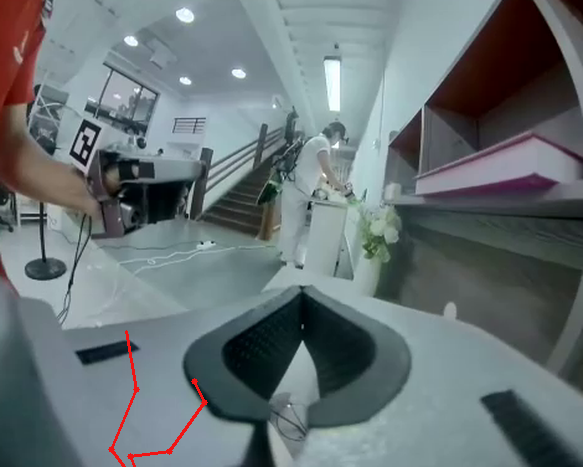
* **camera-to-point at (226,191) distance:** 3.8 m
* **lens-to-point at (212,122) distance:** 3.0 m
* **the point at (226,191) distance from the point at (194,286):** 2.8 m
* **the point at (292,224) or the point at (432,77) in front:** The point at (432,77)
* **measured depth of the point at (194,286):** 1.3 m
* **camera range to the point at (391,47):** 1.0 m
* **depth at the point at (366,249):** 0.5 m
